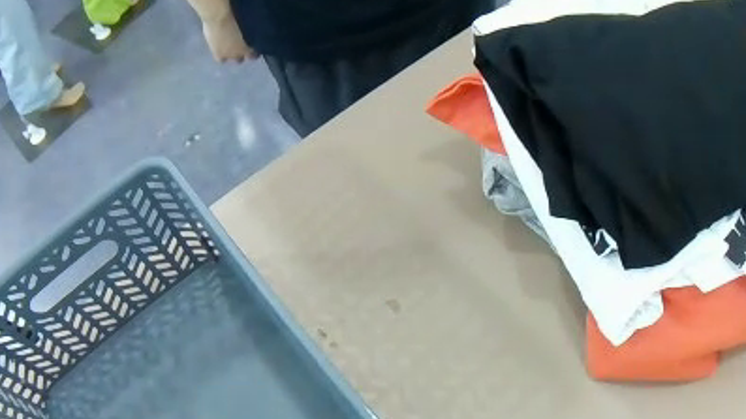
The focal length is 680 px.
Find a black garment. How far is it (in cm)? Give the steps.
Position in the image: (318, 91)
Edge pixels: (280, 98), (466, 25)
Apparent span = √((466 - 280)² + (98 - 25)²) = 200 px
Actual span ≈ 27.7 cm
Depth = focal length × actual span / apparent span = 680 × 27.7 / 200 = 94.2 cm
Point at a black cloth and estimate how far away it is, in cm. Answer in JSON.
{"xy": [660, 119], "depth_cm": 36.4}
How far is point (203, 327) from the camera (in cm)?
52.0
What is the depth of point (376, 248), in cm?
53.9
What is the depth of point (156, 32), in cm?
207.9
